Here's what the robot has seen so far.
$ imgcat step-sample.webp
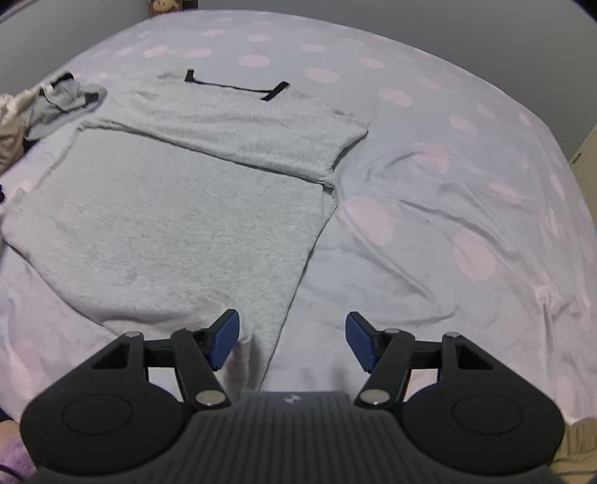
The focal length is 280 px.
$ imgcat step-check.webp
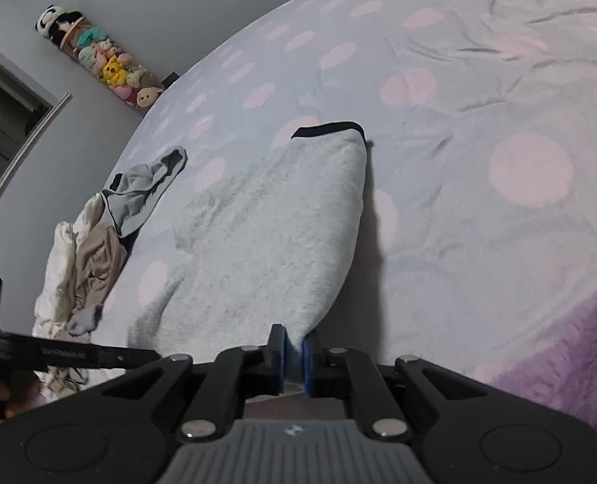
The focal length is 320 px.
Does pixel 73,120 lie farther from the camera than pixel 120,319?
Yes.
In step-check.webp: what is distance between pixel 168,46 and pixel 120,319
Roughly 1892 millimetres.
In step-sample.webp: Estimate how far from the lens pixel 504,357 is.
Roughly 220 millimetres.
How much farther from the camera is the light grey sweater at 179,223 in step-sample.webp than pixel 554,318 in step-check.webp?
115 millimetres.
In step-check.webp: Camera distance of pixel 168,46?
Roughly 1615 millimetres.
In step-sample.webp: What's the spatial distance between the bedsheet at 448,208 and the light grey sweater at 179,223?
Roughly 298 millimetres.
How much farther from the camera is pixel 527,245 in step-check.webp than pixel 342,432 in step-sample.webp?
124 millimetres.
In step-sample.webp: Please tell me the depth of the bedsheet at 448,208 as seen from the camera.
Roughly 296 millimetres.
